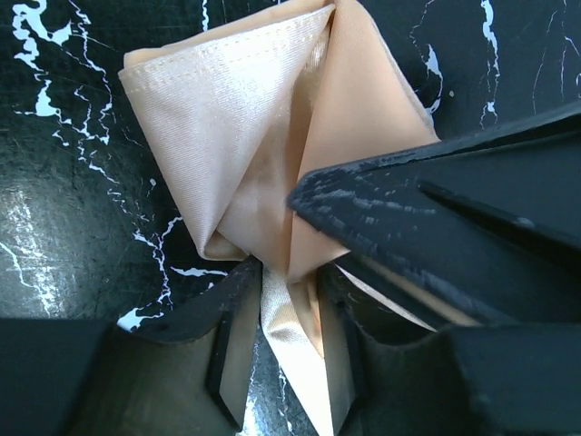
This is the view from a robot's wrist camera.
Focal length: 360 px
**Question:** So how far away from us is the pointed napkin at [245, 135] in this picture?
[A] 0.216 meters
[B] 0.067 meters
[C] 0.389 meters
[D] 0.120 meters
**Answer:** D

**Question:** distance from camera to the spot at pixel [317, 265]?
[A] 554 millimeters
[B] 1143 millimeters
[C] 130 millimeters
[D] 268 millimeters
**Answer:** C

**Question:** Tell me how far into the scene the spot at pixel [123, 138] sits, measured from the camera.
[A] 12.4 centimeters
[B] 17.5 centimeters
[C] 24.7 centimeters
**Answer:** A

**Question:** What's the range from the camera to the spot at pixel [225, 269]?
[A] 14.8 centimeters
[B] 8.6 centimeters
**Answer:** A

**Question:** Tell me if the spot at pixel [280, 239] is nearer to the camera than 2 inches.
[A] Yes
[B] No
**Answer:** B

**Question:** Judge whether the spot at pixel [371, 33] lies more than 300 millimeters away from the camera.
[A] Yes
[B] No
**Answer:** B

